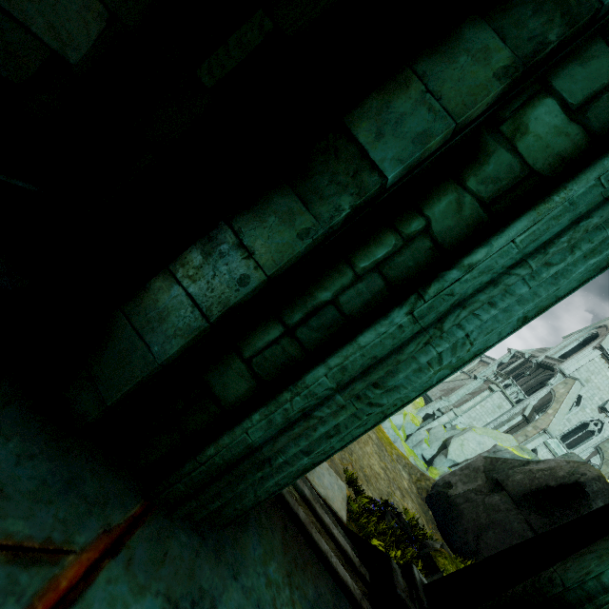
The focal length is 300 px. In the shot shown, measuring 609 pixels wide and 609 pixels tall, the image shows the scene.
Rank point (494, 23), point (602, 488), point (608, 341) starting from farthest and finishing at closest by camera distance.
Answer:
point (608, 341) → point (602, 488) → point (494, 23)

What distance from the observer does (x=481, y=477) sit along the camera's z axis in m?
10.8

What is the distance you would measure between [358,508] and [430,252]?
588 cm

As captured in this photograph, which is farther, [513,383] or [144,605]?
[513,383]

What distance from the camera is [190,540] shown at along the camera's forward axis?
1.71 meters

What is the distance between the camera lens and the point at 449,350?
65.6 inches

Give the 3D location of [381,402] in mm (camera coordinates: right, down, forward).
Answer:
(434, 558, 1725)

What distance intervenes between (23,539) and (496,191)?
240 centimetres

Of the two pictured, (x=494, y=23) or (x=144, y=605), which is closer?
(x=494, y=23)

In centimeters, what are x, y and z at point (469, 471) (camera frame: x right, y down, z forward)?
(614, 621, 1133)

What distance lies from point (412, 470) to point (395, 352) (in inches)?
512

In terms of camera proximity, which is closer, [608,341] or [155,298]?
[155,298]

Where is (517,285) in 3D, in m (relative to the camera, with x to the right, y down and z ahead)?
(1.06, -0.09, 1.52)

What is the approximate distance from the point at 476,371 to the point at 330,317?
201ft

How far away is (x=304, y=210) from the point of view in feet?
4.54

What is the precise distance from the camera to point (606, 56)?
131 centimetres

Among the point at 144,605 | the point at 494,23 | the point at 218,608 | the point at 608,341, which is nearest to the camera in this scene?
the point at 494,23

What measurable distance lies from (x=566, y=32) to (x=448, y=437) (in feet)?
108

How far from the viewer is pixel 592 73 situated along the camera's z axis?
1.32 m

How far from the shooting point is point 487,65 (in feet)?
4.13

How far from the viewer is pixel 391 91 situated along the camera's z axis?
1.32m

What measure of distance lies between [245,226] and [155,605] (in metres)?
1.76

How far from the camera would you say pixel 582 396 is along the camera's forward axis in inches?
1184
